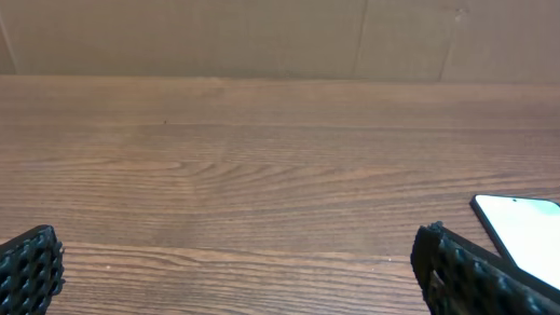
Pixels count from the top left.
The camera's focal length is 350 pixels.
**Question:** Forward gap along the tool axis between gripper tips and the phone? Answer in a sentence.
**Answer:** Projected onto the approach axis, the distance from the fingertips to the phone comes to 6.5 inches.

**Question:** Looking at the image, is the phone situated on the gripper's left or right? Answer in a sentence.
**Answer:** With the gripper as reference, the phone sits to the right.

